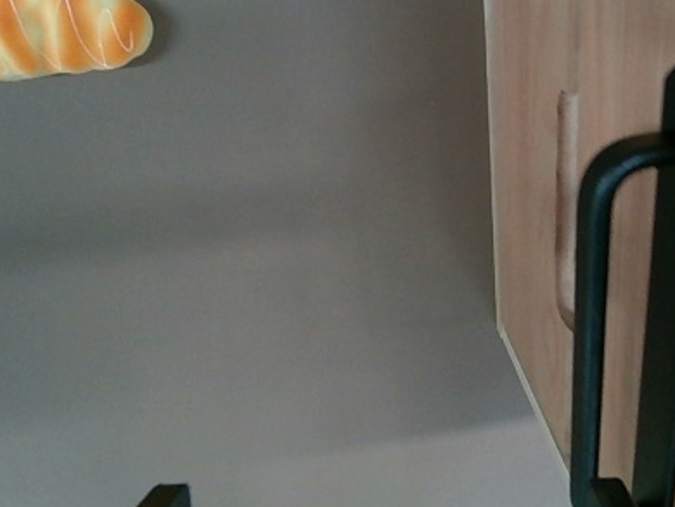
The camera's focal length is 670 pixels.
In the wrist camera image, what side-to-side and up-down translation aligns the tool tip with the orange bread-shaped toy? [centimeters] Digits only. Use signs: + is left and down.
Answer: [+21.5, -13.9]
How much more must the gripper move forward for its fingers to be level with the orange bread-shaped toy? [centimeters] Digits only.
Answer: 21.7
